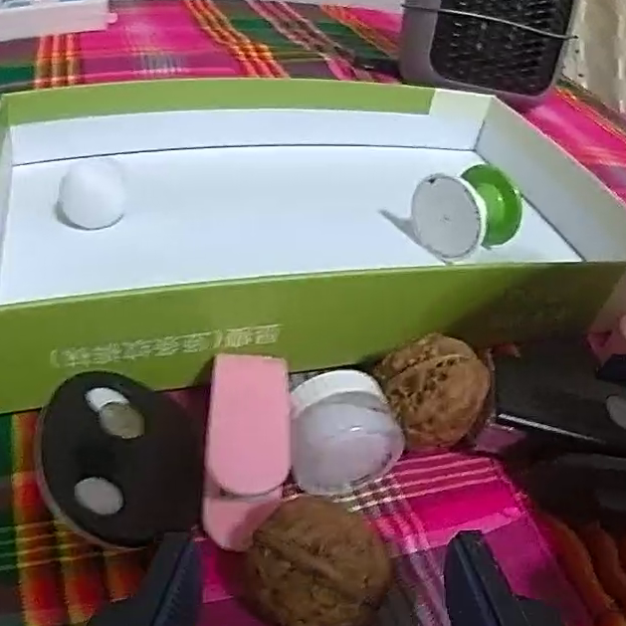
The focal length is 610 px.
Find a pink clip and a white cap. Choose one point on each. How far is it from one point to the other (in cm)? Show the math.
Pink clip: at (244, 446), depth ~ 12.8 cm
White cap: at (343, 432), depth ~ 13.7 cm
Offset in the image plane ~ 2.1 cm
Depth offset = 13.7 - 12.8 = 0.9 cm
Total distance = sqrt(offset in the image plane**2 + depth offset**2) = sqrt(2.1**2 + 0.9**2) = 2.3 cm
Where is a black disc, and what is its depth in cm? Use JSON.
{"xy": [104, 457], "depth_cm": 12.3}
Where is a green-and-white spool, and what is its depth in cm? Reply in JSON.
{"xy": [468, 214], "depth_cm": 21.5}
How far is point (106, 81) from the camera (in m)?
0.309
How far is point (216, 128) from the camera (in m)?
0.253
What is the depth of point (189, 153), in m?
0.253
